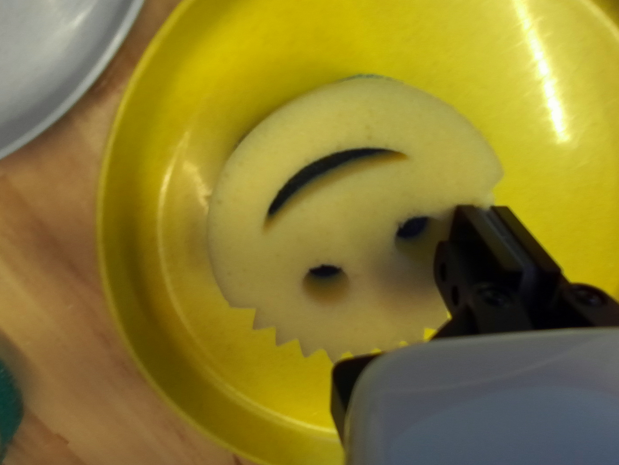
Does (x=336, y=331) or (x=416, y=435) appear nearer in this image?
(x=416, y=435)

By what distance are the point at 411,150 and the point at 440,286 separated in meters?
0.044

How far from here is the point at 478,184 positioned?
14.8cm

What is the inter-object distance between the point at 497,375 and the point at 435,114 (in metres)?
0.088

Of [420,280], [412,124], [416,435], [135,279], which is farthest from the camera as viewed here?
[135,279]

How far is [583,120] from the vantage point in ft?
0.621

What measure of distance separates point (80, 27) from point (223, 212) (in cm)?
8.3

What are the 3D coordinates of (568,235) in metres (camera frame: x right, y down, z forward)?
(0.116, 0.001, 0.209)

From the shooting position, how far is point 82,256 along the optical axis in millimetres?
193

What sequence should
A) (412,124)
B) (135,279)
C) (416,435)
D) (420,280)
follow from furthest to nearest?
1. (135,279)
2. (420,280)
3. (412,124)
4. (416,435)

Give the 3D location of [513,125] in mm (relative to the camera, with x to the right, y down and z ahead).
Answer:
(82, -43, 187)

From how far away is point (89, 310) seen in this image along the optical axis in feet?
0.666

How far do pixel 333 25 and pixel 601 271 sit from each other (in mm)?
167

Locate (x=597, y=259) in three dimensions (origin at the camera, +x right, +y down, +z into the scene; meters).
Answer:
(0.133, 0.013, 0.216)

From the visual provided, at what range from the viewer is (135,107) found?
0.505 feet

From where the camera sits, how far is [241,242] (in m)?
0.152

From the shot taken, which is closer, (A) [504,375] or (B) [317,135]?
(A) [504,375]

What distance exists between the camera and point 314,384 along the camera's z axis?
0.745 feet

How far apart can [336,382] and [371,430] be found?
3.2cm

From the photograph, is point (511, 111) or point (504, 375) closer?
point (504, 375)

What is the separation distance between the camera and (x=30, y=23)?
15.6cm

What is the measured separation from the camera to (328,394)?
0.756ft

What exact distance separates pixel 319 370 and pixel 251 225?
105 mm
